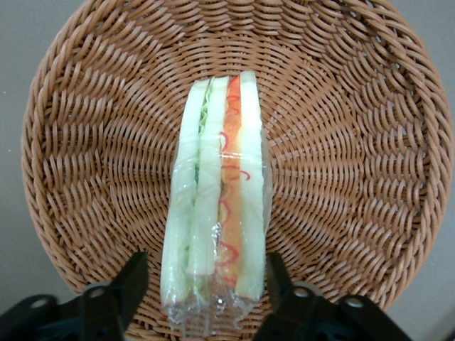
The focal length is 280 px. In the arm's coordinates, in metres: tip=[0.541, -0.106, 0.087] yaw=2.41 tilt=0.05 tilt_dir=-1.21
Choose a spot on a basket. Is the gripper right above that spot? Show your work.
Basket: at (356, 115)
Spot straight below the gripper: (209, 262)
Gap right in the image ≈ 0.112 m
Gap up in the image ≈ 0.089 m
Image right, in the arm's axes = (cos(yaw), sin(yaw)) = (cos(2.41), sin(2.41)) = (-0.744, 0.668)
Image up, in the arm's axes = (-sin(yaw), cos(yaw)) = (-0.668, -0.744)
Move = gap right * image right + gap up * image up = 0.112 * (-0.744, 0.668) + 0.089 * (-0.668, -0.744) = (-0.143, 0.009) m
New position = tip + move = (0.541, -0.106) + (-0.143, 0.009) = (0.398, -0.097) m
Distance to move = sqrt((-0.143)^2 + 0.009^2) = 0.143 m
Lined up (within 0.02 m)? 0.143 >= 0.02, so no
